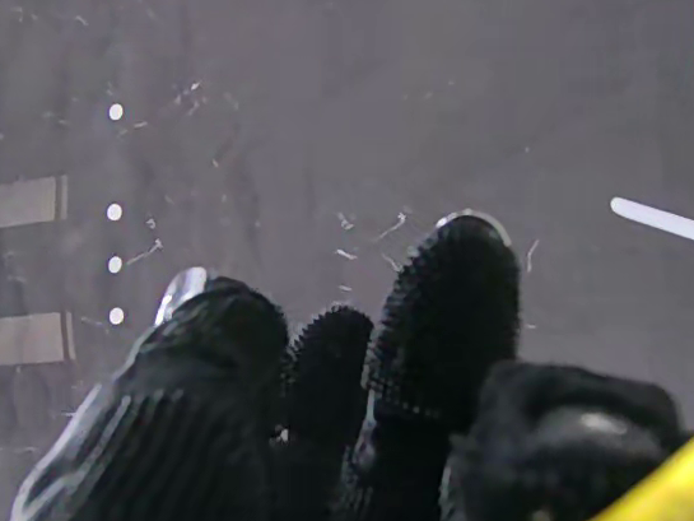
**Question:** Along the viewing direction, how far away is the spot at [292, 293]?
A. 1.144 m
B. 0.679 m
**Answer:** B. 0.679 m

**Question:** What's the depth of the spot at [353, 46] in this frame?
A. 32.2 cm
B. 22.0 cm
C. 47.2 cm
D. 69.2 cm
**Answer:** D. 69.2 cm

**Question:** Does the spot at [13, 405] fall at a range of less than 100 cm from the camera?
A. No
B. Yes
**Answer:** B. Yes

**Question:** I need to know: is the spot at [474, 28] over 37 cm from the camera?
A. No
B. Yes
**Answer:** B. Yes

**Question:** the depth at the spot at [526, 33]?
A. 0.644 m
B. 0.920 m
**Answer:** A. 0.644 m

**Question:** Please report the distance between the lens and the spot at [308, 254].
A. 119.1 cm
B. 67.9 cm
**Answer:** B. 67.9 cm

